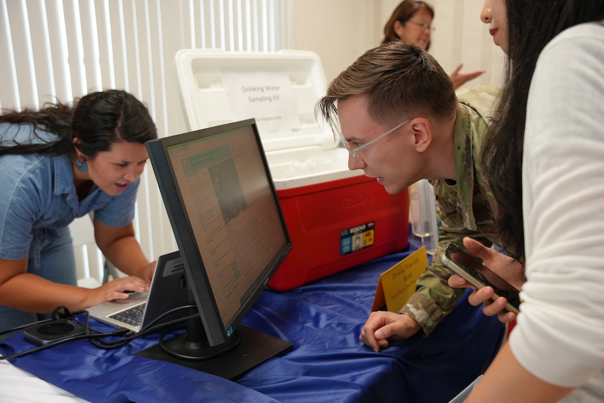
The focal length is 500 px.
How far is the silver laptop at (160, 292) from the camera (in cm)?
95.0
